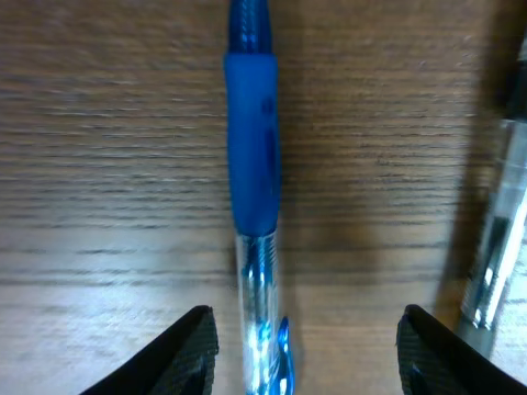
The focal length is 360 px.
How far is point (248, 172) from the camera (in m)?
0.079
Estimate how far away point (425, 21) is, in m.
0.078
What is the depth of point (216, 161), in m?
0.090
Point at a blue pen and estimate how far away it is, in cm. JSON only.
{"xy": [250, 59], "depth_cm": 7.1}
